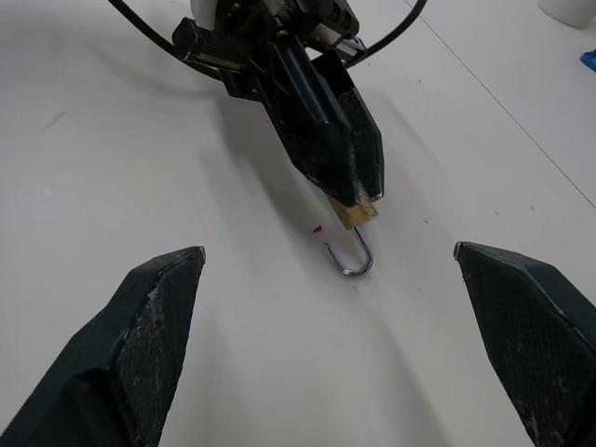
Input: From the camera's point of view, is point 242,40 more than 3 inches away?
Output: Yes.
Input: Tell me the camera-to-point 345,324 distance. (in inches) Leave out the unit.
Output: 7
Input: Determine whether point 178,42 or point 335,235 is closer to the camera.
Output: point 178,42
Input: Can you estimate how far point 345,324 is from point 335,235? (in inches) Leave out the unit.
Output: 2
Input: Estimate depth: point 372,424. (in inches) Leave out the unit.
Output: 6
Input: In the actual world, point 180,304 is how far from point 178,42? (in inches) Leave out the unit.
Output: 4
